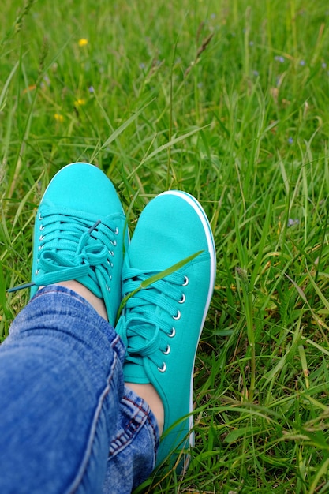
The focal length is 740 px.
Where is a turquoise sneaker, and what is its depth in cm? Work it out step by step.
Pixel: (168, 307)
Endpoints: (158, 463), (170, 191)
Span in pixels = sqrt((170 - 158)^2 + (463 - 191)^2) = 272 px
True span ≈ 24.0 cm
Distance from the camera = focal length * true span / span in pixels = 740 * 24.0 / 272 = 65.3 cm
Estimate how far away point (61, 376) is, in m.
0.476
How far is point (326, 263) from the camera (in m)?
0.676
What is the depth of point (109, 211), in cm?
72.8
